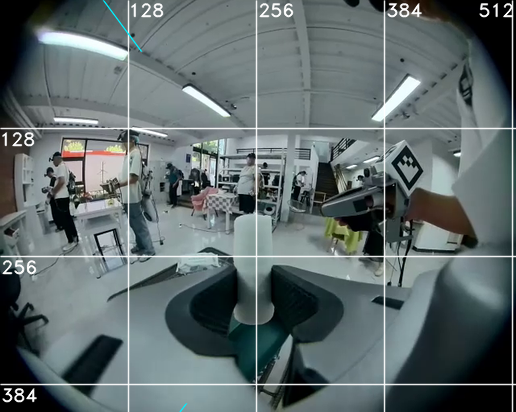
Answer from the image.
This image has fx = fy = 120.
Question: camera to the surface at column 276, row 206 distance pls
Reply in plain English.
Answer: Looks like 3.18 m.

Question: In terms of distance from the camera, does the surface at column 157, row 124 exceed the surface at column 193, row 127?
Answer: no

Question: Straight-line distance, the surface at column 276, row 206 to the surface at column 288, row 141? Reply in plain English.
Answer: About 1.91 m.

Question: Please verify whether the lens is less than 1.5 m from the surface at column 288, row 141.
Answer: no

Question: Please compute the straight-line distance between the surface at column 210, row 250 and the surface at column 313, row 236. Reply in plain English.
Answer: I get 2.45 m.

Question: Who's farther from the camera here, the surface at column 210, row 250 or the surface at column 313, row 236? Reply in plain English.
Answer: Looks like the surface at column 313, row 236.

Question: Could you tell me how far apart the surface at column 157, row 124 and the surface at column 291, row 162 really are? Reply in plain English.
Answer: About 4.02 m, straight-line.

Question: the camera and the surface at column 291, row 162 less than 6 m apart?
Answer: yes

